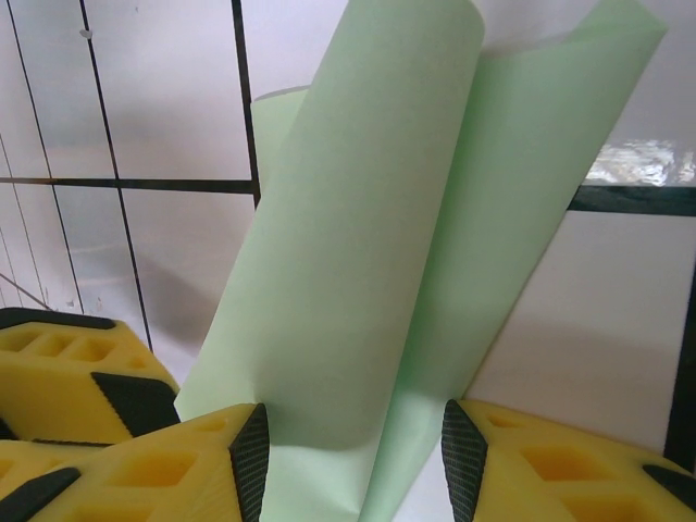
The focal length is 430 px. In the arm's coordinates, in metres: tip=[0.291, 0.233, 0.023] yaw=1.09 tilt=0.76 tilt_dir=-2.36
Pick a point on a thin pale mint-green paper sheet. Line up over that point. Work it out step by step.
Thin pale mint-green paper sheet: at (306, 339)
Where the gripper would land: (368, 416)
Offset right in the image ≈ -0.014 m
Offset up in the image ≈ 0.016 m
Image right, in the arm's axes = (cos(yaw), sin(yaw)) = (cos(1.09), sin(1.09)) = (0.462, 0.887)
Image up, in the arm's axes = (-sin(yaw), cos(yaw)) = (-0.887, 0.462)
Move = offset right · image right + offset up · image up = -0.014 · (0.462, 0.887) + 0.016 · (-0.887, 0.462) = (-0.021, -0.005) m
Target = tip + move = (0.291, 0.233) + (-0.021, -0.005) = (0.270, 0.228) m
Length of the move = √((-0.021)² + (-0.005)²) = 0.022 m
Lined up to begin with (within 0.02 m)? 0.022 ≥ 0.02, so no
